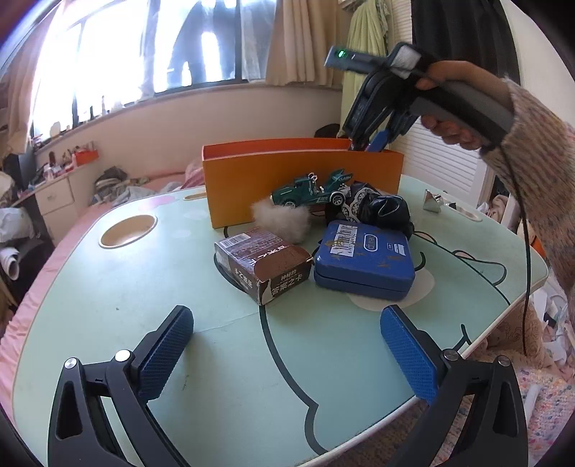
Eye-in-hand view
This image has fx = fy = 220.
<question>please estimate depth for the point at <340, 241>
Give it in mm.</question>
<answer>Approximately 141 mm</answer>
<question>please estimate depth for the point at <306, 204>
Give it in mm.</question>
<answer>Approximately 175 mm</answer>
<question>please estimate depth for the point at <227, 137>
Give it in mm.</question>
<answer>Approximately 1311 mm</answer>
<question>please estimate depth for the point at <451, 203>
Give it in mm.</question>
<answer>Approximately 282 mm</answer>
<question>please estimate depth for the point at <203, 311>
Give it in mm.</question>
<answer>Approximately 120 mm</answer>
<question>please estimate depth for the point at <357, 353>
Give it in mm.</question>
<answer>Approximately 97 mm</answer>
